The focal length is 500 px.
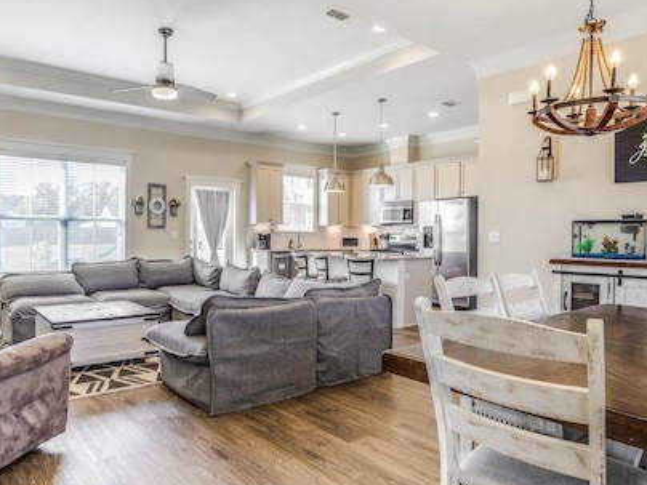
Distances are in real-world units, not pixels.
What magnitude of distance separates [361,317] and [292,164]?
20.1ft

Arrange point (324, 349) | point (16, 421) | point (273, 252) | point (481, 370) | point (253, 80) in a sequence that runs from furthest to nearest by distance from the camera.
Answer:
point (273, 252), point (253, 80), point (324, 349), point (16, 421), point (481, 370)

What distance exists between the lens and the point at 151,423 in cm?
304

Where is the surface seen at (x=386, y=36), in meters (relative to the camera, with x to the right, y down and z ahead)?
(0.64, -2.16, 5.32)

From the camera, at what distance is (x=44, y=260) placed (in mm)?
6773

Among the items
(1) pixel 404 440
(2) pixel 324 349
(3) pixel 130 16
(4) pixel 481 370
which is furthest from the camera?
(3) pixel 130 16

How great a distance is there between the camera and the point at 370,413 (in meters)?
3.40

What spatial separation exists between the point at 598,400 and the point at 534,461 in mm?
268

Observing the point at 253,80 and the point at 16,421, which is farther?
the point at 253,80

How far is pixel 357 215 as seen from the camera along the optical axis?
35.1 ft

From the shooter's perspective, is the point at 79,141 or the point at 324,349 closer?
the point at 324,349

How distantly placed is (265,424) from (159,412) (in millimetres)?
737

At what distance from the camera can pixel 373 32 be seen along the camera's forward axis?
204 inches

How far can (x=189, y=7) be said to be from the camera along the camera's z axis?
4.42 meters

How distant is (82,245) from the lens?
7.08 meters

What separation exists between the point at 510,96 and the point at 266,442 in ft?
13.6

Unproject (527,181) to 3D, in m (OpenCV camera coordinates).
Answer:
(2.01, -0.61, 5.26)

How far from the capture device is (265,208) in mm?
9028

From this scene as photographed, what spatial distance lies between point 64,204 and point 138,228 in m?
1.14

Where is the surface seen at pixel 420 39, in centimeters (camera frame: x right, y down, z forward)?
(87, -188, 475)

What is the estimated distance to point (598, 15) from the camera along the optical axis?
4468 mm

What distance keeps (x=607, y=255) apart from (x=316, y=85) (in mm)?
3926
